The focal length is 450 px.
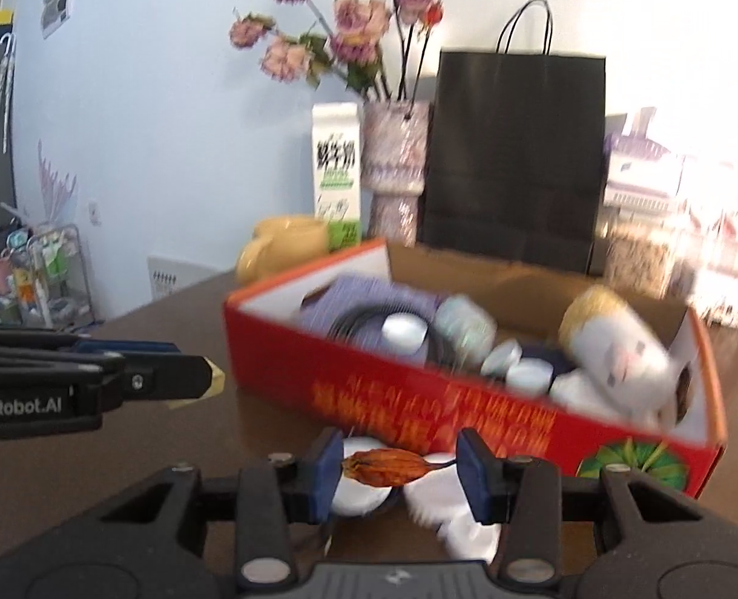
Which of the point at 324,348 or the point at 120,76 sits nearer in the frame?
the point at 324,348

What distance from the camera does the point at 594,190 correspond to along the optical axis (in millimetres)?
530

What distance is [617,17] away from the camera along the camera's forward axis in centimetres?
51.4

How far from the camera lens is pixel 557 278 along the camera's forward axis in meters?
0.393

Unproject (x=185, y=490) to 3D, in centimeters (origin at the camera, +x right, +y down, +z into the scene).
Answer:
(-3.6, 3.6, 7.6)

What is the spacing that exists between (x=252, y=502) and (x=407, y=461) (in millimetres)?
74

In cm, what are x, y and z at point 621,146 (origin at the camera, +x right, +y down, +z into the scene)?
(31.0, -19.8, 47.6)

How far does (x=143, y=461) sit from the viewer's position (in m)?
0.253

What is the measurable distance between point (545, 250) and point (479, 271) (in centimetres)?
20.9

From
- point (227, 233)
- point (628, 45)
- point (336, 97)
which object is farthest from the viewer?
point (227, 233)

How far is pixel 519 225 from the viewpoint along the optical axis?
0.604m

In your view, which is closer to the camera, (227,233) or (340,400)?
(340,400)

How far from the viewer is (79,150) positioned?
1.403 metres

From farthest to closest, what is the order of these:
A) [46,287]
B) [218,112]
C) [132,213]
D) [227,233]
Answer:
[46,287], [132,213], [227,233], [218,112]

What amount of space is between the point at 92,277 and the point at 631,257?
1.800 meters

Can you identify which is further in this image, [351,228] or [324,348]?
[351,228]

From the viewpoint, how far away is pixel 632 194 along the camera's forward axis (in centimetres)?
48.1

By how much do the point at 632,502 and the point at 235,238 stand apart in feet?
3.578

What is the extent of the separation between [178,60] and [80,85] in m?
0.689

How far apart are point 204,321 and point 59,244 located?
1.394m

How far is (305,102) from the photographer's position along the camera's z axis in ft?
2.807

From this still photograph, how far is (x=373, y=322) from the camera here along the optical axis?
32.7 centimetres

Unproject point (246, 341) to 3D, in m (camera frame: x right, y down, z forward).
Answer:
(-0.087, 0.029, 0.310)
